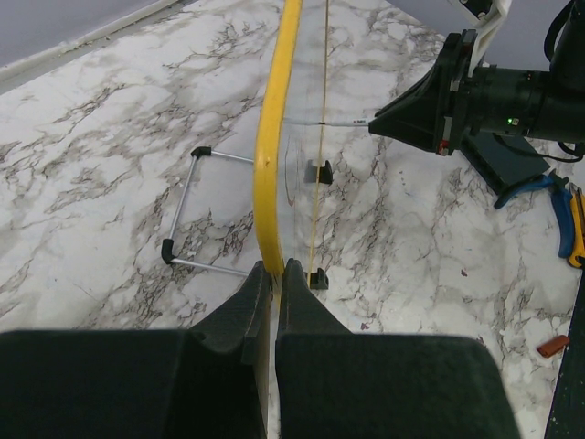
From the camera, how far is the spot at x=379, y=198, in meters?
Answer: 0.461 meters
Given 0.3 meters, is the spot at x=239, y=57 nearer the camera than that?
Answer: no
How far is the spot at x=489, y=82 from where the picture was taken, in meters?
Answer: 0.308 meters
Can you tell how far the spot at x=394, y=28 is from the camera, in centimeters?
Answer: 66.4 centimeters
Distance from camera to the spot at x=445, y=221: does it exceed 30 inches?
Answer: no
